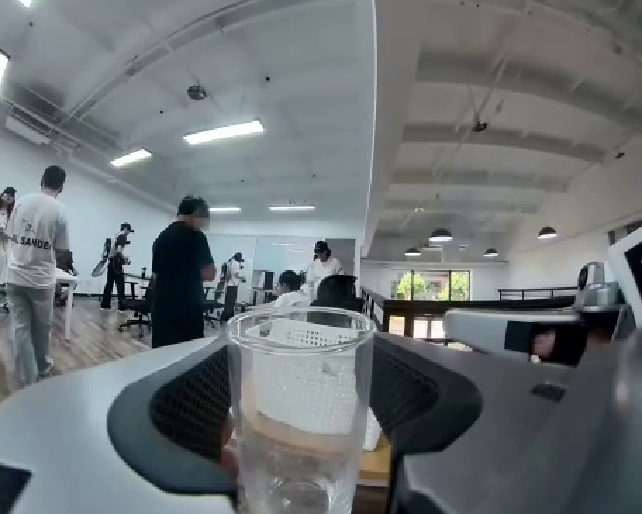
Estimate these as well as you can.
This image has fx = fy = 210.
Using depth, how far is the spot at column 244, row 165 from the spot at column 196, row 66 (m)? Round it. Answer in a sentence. The straight-line distance between the spot at column 244, row 165 and the spot at column 196, row 66 is 2.66 m.
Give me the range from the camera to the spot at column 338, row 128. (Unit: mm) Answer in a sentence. The spot at column 338, row 128 has a depth from the camera of 3212 mm.
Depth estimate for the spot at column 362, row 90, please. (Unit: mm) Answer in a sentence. The depth of the spot at column 362, row 90 is 2389 mm.
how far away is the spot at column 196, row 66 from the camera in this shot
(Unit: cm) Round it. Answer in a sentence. From the lens, the spot at column 196, row 66 is about 179 cm away.
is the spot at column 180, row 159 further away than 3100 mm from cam yes
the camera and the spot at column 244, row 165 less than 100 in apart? no
